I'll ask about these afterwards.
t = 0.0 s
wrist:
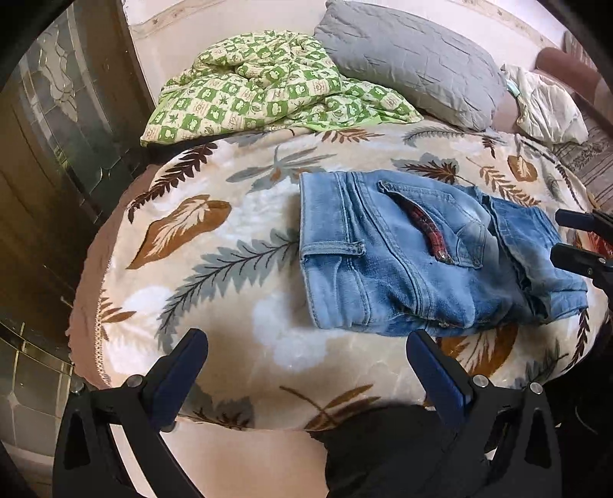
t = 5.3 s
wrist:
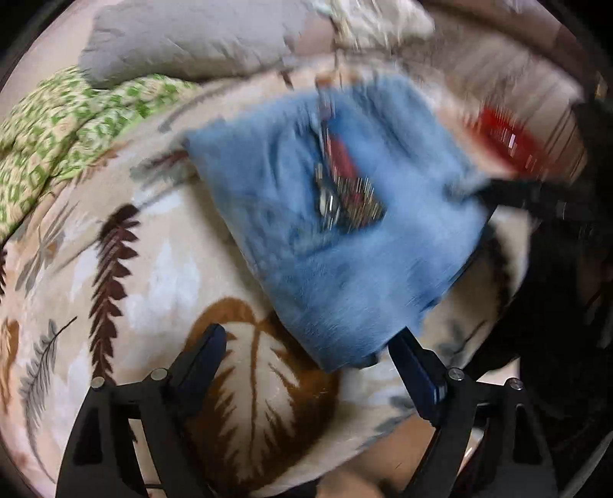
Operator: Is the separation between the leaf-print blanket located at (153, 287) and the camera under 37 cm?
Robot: Yes.
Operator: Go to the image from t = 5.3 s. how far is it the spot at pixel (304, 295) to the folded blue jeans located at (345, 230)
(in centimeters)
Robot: 3.8 cm.
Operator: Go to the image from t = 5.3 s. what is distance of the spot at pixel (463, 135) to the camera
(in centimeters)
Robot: 28.3 cm.
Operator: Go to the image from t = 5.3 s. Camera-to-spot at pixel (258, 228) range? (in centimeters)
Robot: 12.7 cm.
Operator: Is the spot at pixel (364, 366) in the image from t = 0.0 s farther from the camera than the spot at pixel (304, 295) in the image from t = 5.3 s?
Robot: Yes.
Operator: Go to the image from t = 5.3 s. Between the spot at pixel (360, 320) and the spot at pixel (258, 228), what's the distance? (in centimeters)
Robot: 7.2 cm.
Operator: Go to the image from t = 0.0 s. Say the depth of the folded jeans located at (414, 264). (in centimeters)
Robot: 17.0 cm.
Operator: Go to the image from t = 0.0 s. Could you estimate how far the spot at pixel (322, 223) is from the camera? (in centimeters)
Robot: 20.2 cm.
